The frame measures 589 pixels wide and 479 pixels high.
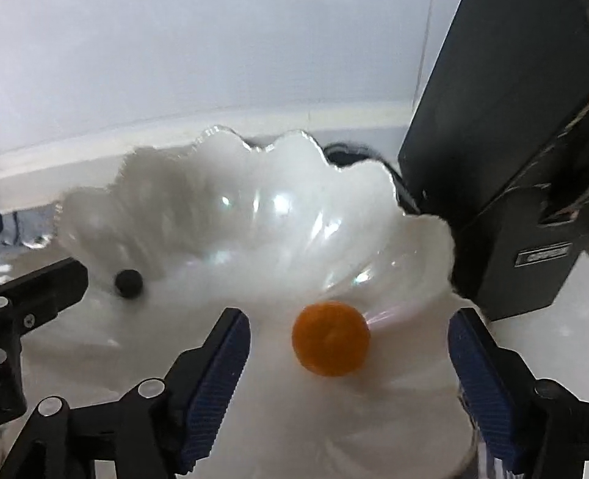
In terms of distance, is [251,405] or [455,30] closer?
[455,30]

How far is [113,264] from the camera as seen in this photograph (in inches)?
10.21

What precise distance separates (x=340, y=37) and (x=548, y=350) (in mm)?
285

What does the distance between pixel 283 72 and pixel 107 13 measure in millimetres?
155

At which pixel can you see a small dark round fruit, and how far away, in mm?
(127,283), 253 mm

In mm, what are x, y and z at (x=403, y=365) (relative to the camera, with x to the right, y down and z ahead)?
(59, 71, 195)

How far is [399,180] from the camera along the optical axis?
0.311 metres

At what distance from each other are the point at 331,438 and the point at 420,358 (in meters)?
0.067

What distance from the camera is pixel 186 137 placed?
0.315m

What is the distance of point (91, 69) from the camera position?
0.850 ft

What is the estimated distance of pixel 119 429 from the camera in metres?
0.065

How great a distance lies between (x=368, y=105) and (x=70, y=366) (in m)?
0.315

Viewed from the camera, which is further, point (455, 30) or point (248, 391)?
point (248, 391)

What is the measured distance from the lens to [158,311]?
252 millimetres

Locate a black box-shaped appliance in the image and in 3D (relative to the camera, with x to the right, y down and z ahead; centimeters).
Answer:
(515,97), at (9.3, -6.0, 13.1)

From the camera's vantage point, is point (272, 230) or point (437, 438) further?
point (272, 230)

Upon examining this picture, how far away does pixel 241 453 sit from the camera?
19.1 centimetres

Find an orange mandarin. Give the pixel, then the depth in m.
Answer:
[330,338], 0.200 m

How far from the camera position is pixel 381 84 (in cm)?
30.0

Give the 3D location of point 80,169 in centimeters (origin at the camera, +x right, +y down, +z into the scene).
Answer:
(-20.9, -6.2, 31.7)

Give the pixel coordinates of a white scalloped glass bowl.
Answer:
(246, 201)
